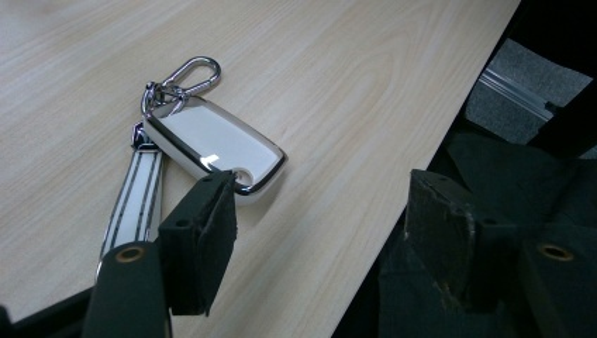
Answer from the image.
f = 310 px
what is distance of the spot at 78,102 to the camera
Give it in millimeters. Roughly is fine.
164 mm
what is distance of the spot at 304,30 to the camera
Give it in millimeters. Roughly is fine.
222 mm
what is distance of the spot at 539,175 to the camera
Give it in millimeters. Roughly is fine.
314 mm
what is distance of the spot at 245,265 to the camera
Give it in millimeters. Roughly is fine.
144 mm
what is distance of the spot at 165,244 to the camera
Give it in millimeters. Roughly is fine.
68 mm
what is distance of the spot at 223,248 to the camera
Give it in millimeters. Roughly is fine.
89 mm
